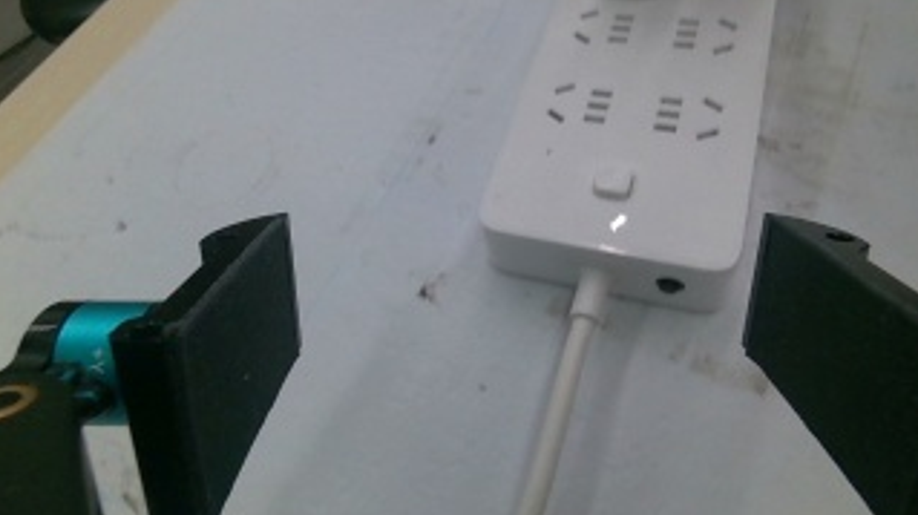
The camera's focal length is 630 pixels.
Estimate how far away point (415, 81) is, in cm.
30.4
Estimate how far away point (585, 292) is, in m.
0.207
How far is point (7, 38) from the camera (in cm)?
173.0
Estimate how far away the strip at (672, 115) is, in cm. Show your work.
Real size: about 8.6 cm
Edge pixels: (521, 96), (758, 126)
Apparent size = sqrt((758 - 521)^2 + (126 - 96)^2) = 239 px
Distance from the camera = focal length * real size / apparent size = 630 * 8.6 / 239 = 22.7 cm
